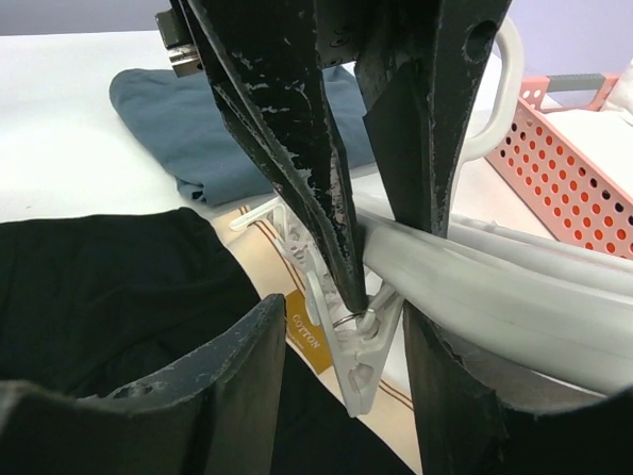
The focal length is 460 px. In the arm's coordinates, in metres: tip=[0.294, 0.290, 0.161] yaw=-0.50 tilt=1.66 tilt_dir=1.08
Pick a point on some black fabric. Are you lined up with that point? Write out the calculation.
Black fabric: pixel (106, 292)
Where the gripper would land, going straight down: (294, 463)
Gap right in the image ≈ -0.133 m
Gap up in the image ≈ 0.099 m
Image right, in the arm's axes = (cos(yaw), sin(yaw)) = (cos(-0.50), sin(-0.50)) = (0.878, -0.479)
Image up, in the arm's axes = (-sin(yaw), cos(yaw)) = (0.479, 0.878)
Move = gap right * image right + gap up * image up = -0.133 * (0.878, -0.479) + 0.099 * (0.479, 0.878) = (-0.069, 0.151) m
Target = tip + move = (0.294, 0.290) + (-0.069, 0.151) = (0.225, 0.441) m
Length of the move = sqrt((-0.069)^2 + 0.151^2) = 0.166 m
Lined up (within 0.02 m)? 0.166 >= 0.02, so no
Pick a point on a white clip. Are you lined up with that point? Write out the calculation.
White clip: pixel (357, 345)
Where the gripper would land, going straight down: (294, 463)
Gap right in the image ≈ 0.006 m
Gap up in the image ≈ -0.013 m (measured parallel to the ground, though from here the point appears above the landing spot)
Image right, in the arm's axes = (cos(yaw), sin(yaw)) = (cos(-0.50), sin(-0.50)) = (0.878, -0.479)
Image up, in the arm's axes = (-sin(yaw), cos(yaw)) = (0.479, 0.878)
Move = gap right * image right + gap up * image up = 0.006 * (0.878, -0.479) + (-0.013) * (0.479, 0.878) = (-0.001, -0.014) m
Target = tip + move = (0.294, 0.290) + (-0.001, -0.014) = (0.293, 0.276) m
Length of the move = sqrt((-0.001)^2 + (-0.014)^2) = 0.014 m
Lined up (within 0.02 m)? 0.014 < 0.02, so yes
